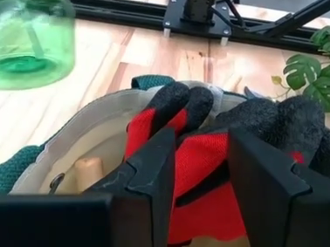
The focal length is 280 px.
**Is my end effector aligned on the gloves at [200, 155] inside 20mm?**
Yes.

